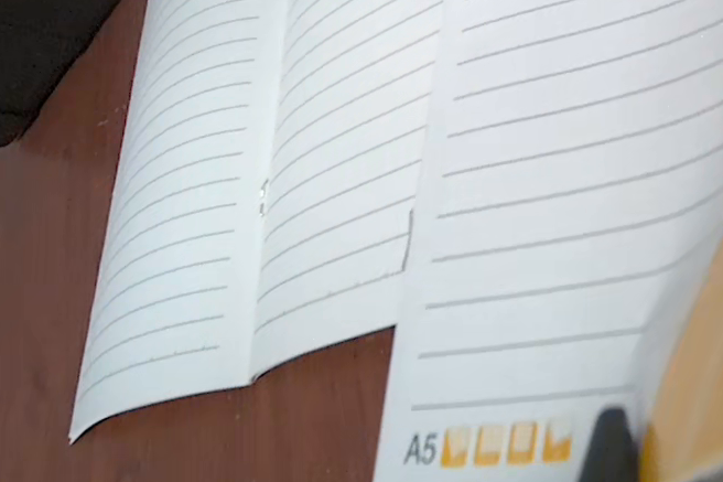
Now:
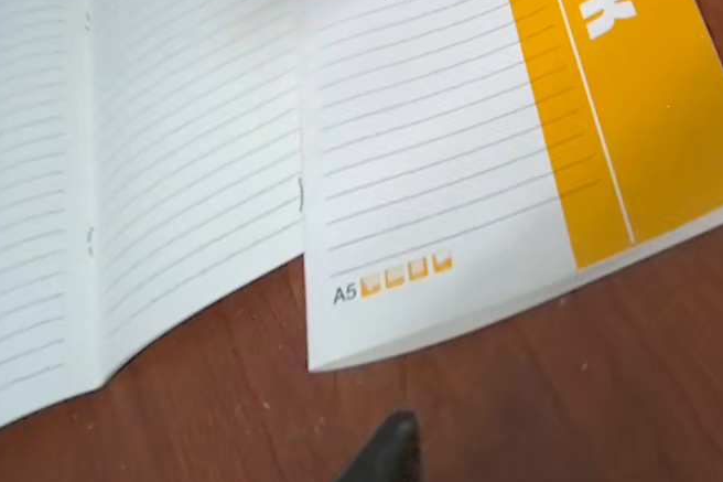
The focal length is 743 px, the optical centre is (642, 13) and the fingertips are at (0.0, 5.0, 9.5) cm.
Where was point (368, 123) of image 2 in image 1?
[498, 134]
